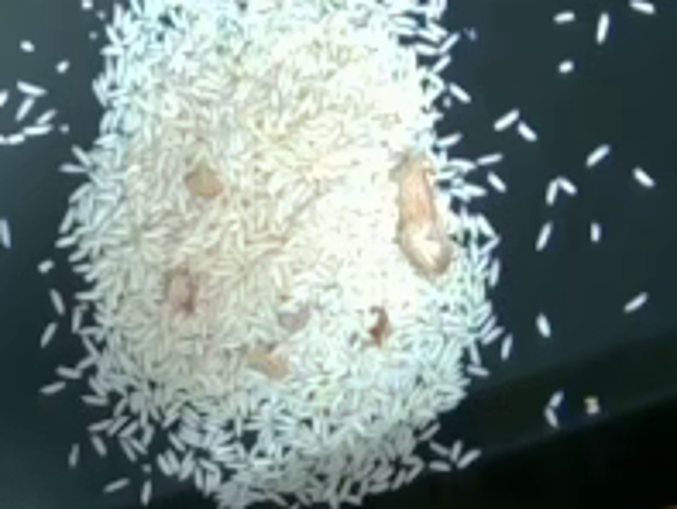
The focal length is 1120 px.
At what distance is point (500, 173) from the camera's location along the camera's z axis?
0.302 meters

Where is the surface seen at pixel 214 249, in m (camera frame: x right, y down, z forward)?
(-0.030, -0.001, 0.275)

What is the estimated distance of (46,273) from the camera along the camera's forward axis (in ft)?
0.897

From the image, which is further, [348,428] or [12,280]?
[348,428]

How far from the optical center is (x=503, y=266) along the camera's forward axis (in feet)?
1.001

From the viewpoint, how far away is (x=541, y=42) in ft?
0.987

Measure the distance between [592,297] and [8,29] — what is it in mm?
164

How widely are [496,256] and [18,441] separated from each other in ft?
0.431

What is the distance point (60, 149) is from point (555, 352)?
0.457ft

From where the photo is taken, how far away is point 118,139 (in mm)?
274

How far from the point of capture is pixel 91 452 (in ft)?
0.925

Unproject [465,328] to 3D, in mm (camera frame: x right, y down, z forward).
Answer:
(31, 20, 304)

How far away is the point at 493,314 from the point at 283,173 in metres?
0.070

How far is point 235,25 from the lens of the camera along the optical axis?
27.7 cm

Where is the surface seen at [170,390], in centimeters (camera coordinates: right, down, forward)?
(-4.3, 3.5, 28.5)

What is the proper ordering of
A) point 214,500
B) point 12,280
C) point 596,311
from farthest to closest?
point 596,311 > point 214,500 > point 12,280

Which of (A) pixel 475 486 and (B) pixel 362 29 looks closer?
(B) pixel 362 29

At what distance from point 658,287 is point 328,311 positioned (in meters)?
0.089

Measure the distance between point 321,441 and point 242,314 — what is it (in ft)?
0.141

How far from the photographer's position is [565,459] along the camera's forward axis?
0.314 meters

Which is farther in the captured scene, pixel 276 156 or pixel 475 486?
pixel 475 486

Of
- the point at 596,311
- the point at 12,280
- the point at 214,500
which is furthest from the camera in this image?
the point at 596,311

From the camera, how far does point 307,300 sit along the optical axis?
0.284 meters
